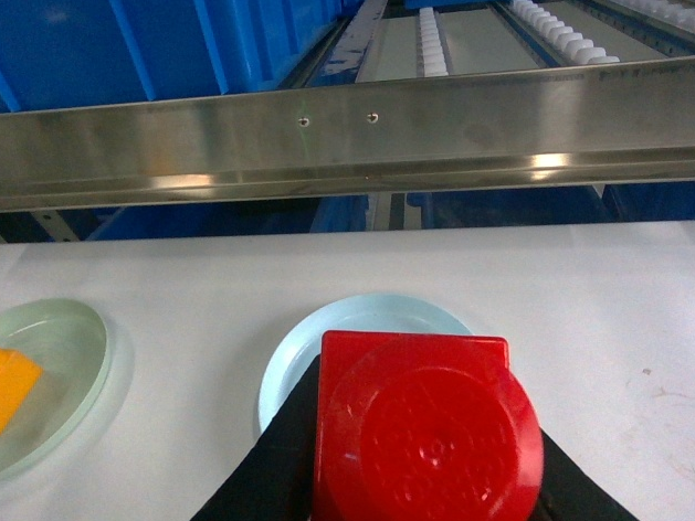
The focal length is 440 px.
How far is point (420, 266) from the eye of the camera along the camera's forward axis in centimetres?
44.6

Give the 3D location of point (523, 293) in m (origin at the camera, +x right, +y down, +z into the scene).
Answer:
(0.163, 0.030, 0.407)

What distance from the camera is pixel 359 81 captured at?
1.175 feet

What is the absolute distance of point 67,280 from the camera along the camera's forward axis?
0.503 metres

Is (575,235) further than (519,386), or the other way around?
(575,235)

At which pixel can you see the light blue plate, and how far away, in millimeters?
(369, 312), 404 millimeters

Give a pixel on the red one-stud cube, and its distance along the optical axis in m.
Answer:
[422,428], 0.059 m

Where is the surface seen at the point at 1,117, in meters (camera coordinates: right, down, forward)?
(-0.301, -0.125, 0.392)

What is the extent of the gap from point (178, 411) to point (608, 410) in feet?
1.116

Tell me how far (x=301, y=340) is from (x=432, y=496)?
33.2cm

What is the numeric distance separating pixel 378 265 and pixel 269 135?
0.549 ft

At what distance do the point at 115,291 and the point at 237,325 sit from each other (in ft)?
0.512

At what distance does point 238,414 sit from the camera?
359mm

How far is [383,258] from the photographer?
1.511 ft

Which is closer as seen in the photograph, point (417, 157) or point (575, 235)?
point (417, 157)

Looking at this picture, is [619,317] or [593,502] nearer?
[593,502]

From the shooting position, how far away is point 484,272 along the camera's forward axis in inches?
16.94

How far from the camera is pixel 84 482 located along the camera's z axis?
1.101 ft

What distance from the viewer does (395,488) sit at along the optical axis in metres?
0.060
